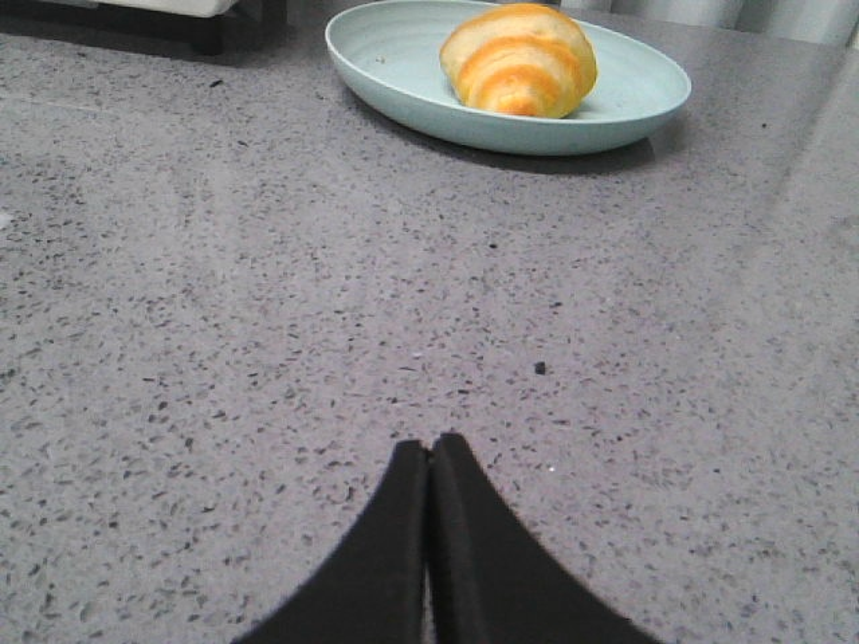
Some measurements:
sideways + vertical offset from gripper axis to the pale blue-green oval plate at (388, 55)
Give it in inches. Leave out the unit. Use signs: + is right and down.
(-0.9, -2.9)
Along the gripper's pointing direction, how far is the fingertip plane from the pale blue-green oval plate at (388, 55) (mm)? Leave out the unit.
335
